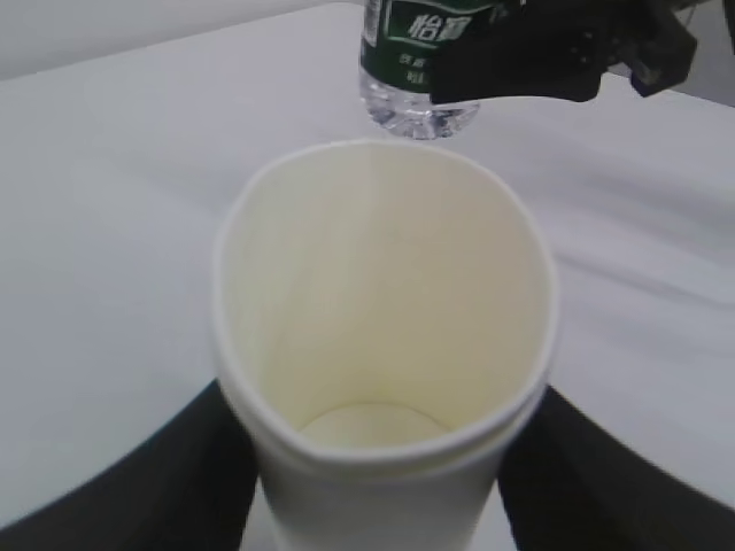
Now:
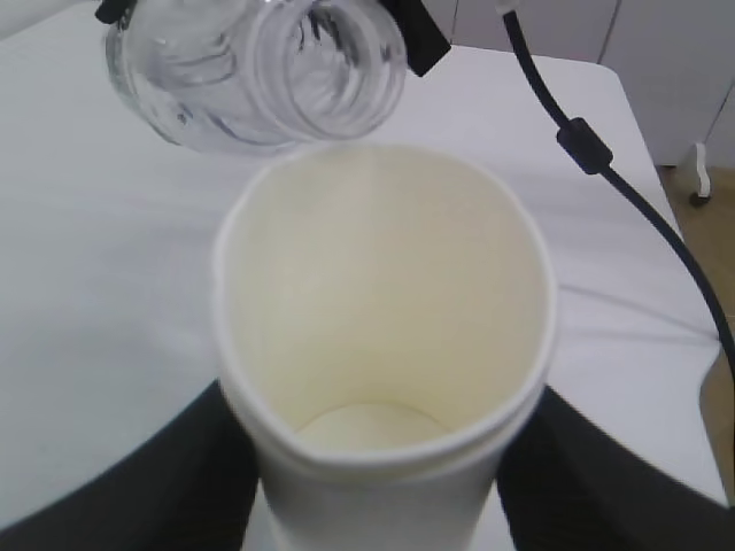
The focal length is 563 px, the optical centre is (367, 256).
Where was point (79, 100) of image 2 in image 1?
[328, 69]
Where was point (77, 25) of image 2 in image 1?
[330, 19]
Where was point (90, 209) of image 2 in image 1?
[331, 142]
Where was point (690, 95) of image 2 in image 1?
out of view
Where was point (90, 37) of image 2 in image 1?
[339, 28]
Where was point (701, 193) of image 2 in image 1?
out of view
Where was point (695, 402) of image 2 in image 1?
out of view
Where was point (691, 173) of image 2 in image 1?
out of view
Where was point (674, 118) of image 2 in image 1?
out of view
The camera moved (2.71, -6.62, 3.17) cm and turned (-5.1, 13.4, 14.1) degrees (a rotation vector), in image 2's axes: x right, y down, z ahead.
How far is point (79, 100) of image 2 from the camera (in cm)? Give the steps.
In image 1: (328, 69)
Lens distortion: small
Without the rotation = (328, 69) rotated by (5.1, -13.4, -14.1) degrees = (132, 33)
Shift in y = 33 − 100 = -67 px
Pixels from centre = 33 − 256 = -223 px
Depth = (focal length × move down − pixels from centre × move ahead) / shift = (563 × (-6.62) − (-223) × 3.17) / (-67) = (-3727.06 − (-706.91)) / (-67) = -3020.15 / (-67) = 45.1 cm
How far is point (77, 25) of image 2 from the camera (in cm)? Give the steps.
In image 1: (330, 19)
Lens distortion: small
Without the rotation = (330, 19) rotated by (5.1, -13.4, -14.1) degrees = (119, -23)
Shift in y = -23 − 25 = -48 px
Pixels from centre = -23 − 256 = -279 px
Depth = (focal length × move down − pixels from centre × move ahead) / shift = (563 × (-6.62) − (-279) × 3.17) / (-48) = (-3727.06 − (-884.43)) / (-48) = -2842.63 / (-48) = 59.2 cm
